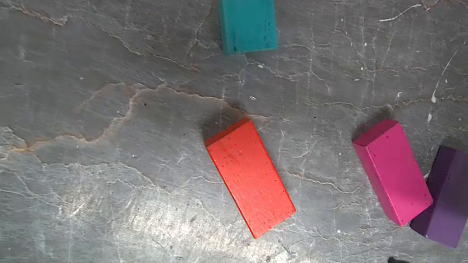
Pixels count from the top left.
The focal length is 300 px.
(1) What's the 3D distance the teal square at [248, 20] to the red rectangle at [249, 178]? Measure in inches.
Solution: Straight line: 3.2 inches.
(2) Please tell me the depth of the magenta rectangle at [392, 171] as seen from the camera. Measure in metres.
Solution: Its depth is about 0.194 metres.
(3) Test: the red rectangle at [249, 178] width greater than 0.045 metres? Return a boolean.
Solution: False
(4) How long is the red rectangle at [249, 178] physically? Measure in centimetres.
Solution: 6.2 centimetres.
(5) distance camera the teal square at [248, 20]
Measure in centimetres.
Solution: Estimated at 16.5 centimetres.
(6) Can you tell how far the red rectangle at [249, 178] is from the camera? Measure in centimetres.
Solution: Roughly 17.4 centimetres.
